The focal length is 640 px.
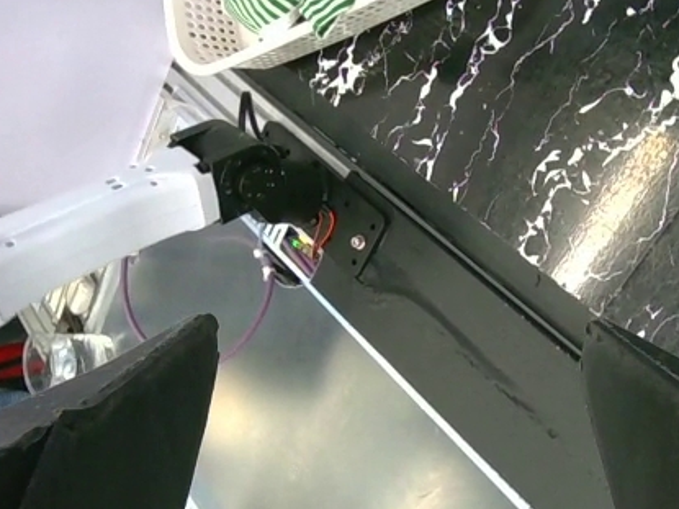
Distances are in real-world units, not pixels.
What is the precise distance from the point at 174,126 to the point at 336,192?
301 mm

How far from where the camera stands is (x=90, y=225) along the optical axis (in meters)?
0.461

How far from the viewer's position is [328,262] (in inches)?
25.37

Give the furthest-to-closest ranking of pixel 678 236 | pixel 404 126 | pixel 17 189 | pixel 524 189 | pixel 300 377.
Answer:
1. pixel 17 189
2. pixel 300 377
3. pixel 404 126
4. pixel 524 189
5. pixel 678 236

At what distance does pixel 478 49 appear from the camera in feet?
1.741

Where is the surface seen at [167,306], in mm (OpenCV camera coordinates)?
(-216, 66, 839)

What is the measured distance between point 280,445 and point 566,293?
14.23 inches

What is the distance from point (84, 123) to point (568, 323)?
2.055ft

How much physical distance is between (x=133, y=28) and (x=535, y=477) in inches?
25.93

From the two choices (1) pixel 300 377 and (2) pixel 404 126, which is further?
(1) pixel 300 377

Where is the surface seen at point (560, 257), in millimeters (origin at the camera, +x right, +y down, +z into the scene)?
(171, 3, 483)

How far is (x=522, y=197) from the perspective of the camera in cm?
50.4

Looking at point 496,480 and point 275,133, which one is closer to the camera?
point 496,480

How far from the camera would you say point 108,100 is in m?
0.813

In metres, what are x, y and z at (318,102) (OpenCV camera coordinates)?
(-0.021, -0.156, 0.662)

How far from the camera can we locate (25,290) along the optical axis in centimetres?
43.7

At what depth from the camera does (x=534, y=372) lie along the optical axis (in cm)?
49.5

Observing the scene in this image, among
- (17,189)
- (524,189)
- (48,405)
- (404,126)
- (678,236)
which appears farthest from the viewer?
(17,189)

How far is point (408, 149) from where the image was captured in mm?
582

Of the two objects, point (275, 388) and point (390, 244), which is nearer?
point (390, 244)

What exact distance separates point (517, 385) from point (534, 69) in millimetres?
253

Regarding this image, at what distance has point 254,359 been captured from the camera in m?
0.723

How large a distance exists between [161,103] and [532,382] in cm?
59.5
